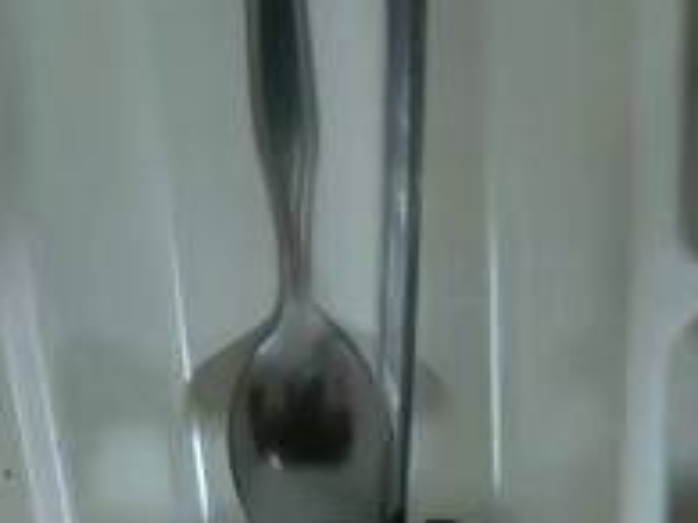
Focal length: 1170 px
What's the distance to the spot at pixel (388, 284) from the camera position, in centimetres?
20.2 centimetres.
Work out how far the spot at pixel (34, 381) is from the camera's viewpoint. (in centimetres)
20.9 centimetres.
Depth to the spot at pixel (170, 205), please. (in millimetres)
196 millimetres.
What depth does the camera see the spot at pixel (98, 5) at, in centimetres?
18.3 centimetres.
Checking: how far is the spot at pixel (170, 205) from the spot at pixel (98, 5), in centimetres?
3.5 centimetres.
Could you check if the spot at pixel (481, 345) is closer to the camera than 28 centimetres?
Yes.
